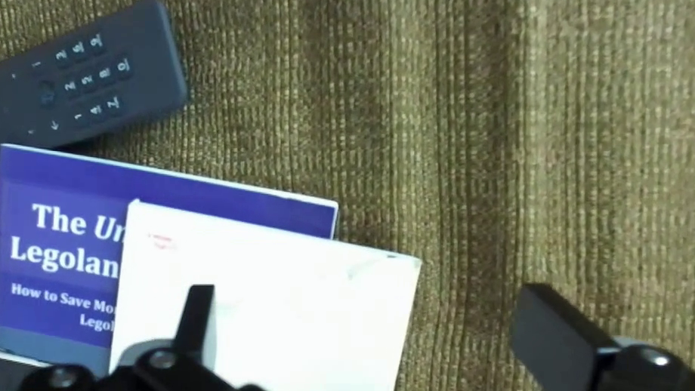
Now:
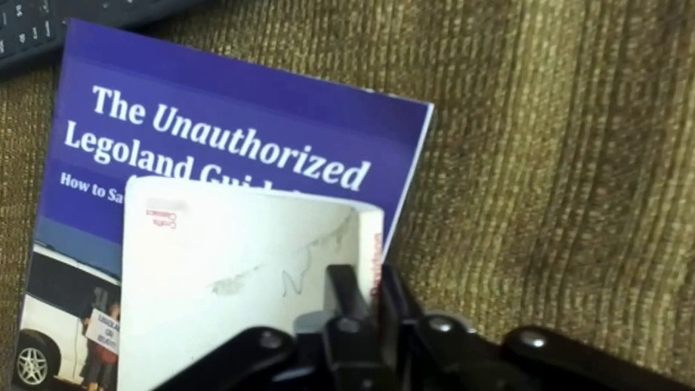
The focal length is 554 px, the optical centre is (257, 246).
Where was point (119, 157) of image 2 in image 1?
[66, 264]
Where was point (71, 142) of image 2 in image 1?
[17, 255]
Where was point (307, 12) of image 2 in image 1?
[217, 128]
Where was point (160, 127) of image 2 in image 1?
[102, 235]
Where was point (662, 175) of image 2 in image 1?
[507, 247]
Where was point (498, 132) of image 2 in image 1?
[389, 222]
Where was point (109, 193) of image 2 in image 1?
[61, 297]
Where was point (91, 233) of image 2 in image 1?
[51, 335]
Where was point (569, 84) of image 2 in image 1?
[436, 180]
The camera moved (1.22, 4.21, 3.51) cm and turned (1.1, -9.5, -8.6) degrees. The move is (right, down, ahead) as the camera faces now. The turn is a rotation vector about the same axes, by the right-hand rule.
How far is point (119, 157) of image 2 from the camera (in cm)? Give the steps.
Same point in image 1: (66, 264)
Lens distortion: small
Corrected for the turn = (66, 264) rotated by (-1.1, 9.5, 8.6) degrees = (162, 253)
Shift in y = 253 - 157 = 96 px
Pixels from centre = 253 - 246 = 7 px
Depth = (focal length · move down - pixels from centre · move ahead) / shift = (554 · 4.21 - 7 · 3.51) / 96 = (2332.34 - 24.57) / 96 = 2307.77 / 96 = 24.0 cm
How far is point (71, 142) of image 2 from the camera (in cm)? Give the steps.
Same point in image 1: (17, 255)
Lens distortion: small
Corrected for the turn = (17, 255) rotated by (-1.1, 9.5, 8.6) degrees = (120, 237)
Shift in y = 237 - 142 = 95 px
Pixels from centre = 237 - 246 = -9 px
Depth = (focal length · move down - pixels from centre · move ahead) / shift = (554 · 4.21 - (-9) · 3.51) / 95 = (2332.34 - (-31.59)) / 95 = 2363.93 / 95 = 24.9 cm
